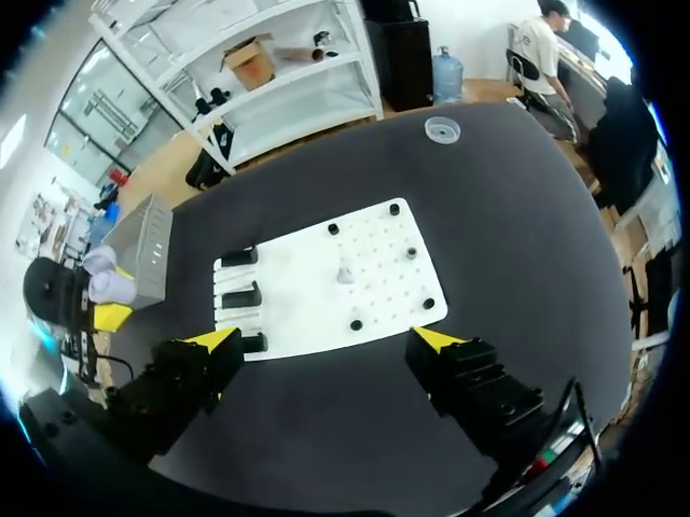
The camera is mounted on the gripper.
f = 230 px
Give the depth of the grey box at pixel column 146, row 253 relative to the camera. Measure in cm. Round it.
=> 32
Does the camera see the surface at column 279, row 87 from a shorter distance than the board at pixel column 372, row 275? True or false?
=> false
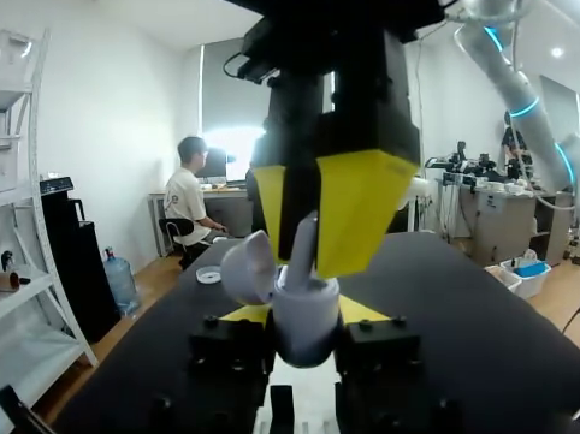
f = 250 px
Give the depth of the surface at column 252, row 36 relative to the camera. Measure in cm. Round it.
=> 10
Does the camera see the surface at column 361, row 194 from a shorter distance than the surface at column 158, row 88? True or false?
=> true
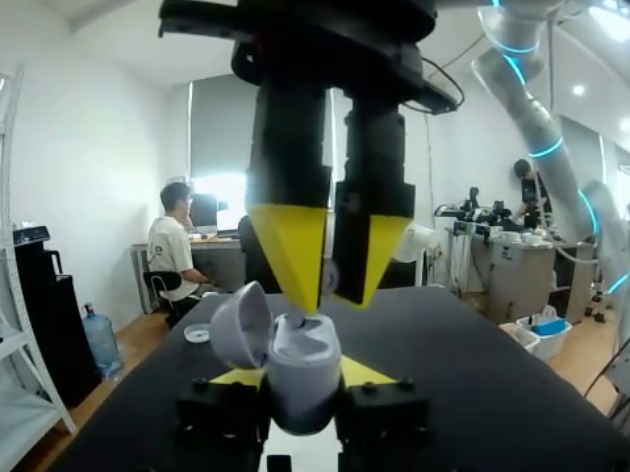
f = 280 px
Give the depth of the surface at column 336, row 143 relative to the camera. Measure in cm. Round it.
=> 275
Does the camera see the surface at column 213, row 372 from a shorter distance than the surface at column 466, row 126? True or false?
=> true
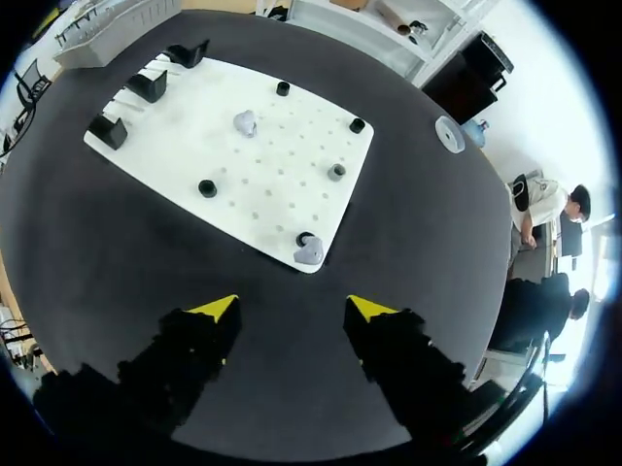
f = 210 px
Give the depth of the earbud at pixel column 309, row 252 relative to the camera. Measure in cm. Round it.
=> 12
